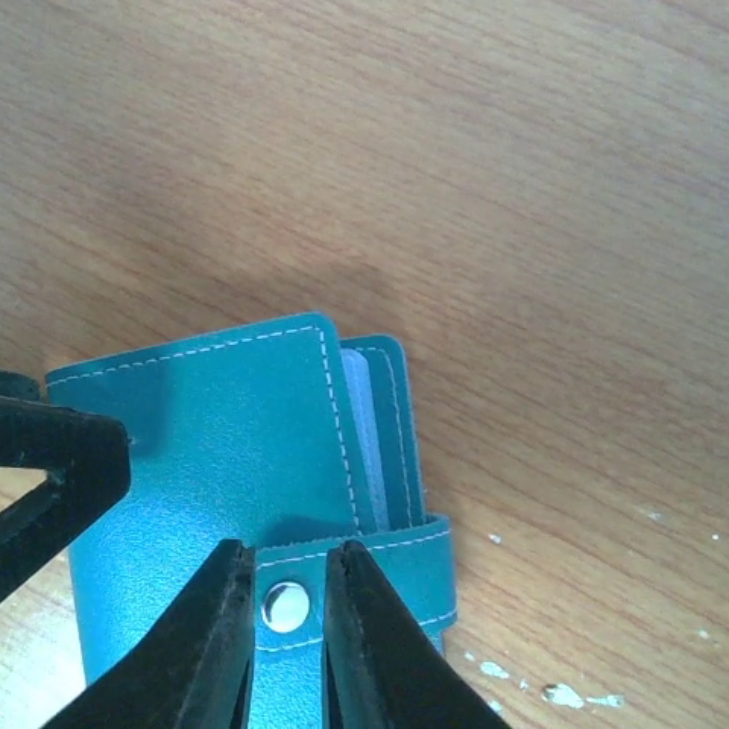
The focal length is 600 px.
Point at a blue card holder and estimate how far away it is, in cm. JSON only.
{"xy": [272, 432], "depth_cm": 12.1}
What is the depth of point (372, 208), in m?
0.140
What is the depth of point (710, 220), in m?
0.130
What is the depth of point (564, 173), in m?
0.134
